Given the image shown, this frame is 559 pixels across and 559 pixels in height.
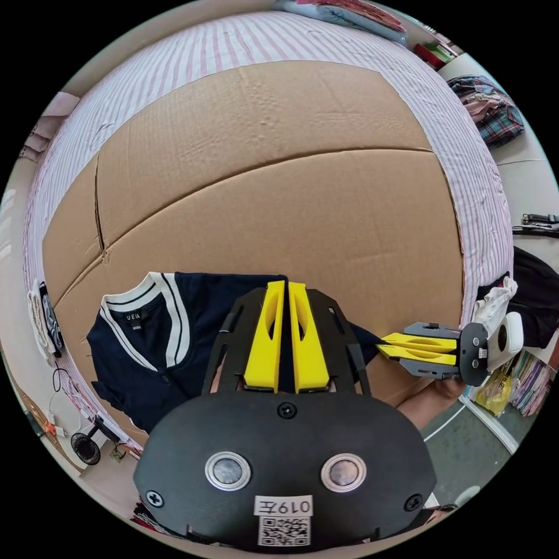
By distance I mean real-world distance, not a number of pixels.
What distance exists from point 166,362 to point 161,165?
38.0 centimetres

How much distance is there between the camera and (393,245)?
9.97 inches

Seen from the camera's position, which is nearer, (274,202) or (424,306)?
(274,202)

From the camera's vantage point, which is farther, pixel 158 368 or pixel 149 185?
pixel 158 368

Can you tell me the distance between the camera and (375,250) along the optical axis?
0.25 m

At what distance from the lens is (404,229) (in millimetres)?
249

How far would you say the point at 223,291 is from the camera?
0.24 m

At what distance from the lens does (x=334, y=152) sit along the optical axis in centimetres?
21.9

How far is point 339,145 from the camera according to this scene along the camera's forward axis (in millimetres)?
216

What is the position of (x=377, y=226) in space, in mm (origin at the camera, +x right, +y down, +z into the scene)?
(167, -98, 247)

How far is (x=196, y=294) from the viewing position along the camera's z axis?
0.780 feet

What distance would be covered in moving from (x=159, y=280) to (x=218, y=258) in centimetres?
11.0

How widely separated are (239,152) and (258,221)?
125 mm

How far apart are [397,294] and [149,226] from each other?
47.9cm

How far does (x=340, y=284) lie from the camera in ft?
0.86

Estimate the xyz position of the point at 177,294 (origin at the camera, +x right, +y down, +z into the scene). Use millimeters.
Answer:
(-172, 19, 238)

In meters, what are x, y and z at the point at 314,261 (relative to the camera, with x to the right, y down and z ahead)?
(0.052, -0.035, 0.253)

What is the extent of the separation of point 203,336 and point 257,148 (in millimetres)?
330

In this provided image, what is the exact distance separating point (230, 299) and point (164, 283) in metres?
0.12

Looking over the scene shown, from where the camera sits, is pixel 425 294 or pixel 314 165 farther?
pixel 425 294

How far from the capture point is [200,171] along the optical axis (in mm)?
213
